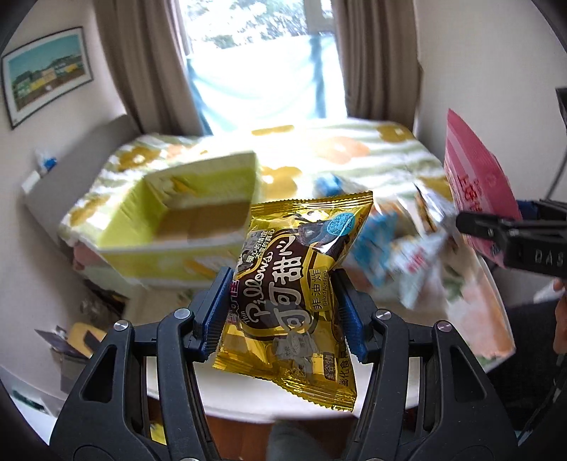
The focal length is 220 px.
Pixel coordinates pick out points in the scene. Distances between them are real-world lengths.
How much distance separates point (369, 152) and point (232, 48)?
1.230m

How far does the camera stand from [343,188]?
0.430 meters

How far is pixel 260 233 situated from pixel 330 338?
0.216 ft

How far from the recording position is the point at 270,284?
98 millimetres

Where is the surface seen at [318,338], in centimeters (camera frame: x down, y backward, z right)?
(5.6, -8.8, 1.6)

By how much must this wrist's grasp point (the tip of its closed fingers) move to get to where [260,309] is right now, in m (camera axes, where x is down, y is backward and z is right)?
(0.009, 0.034, -0.010)

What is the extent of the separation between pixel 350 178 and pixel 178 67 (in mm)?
1407

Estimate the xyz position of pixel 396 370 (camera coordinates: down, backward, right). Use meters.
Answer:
(0.045, -0.046, 0.034)

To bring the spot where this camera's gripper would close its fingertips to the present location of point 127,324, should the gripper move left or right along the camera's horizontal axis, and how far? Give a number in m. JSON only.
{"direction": "left", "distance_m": 0.062}

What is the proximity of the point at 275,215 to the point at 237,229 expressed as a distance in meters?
0.357

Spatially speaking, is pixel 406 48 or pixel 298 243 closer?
pixel 298 243

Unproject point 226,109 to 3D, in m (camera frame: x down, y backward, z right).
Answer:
(-0.813, -1.458, -0.424)

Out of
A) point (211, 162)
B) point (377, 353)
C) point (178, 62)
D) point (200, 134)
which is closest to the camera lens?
point (377, 353)

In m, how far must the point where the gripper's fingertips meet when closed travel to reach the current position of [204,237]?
0.375

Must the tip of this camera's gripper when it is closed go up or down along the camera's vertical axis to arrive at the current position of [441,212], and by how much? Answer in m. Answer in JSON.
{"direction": "up", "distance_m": 0.043}

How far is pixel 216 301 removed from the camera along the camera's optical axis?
8.7 centimetres

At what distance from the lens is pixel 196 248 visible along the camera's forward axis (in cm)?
28.4

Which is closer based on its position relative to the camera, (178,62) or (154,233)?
(154,233)

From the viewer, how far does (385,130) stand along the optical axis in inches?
46.11

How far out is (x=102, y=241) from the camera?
322 mm

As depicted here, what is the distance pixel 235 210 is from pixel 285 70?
1.292 metres

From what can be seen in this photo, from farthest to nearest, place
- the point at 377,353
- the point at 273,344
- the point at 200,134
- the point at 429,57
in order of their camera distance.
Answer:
1. the point at 200,134
2. the point at 429,57
3. the point at 273,344
4. the point at 377,353

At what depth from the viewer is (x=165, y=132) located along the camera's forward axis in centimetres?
150.3

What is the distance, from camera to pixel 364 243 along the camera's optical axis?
28.2 centimetres

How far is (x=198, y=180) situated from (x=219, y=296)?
472mm

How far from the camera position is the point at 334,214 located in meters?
0.119
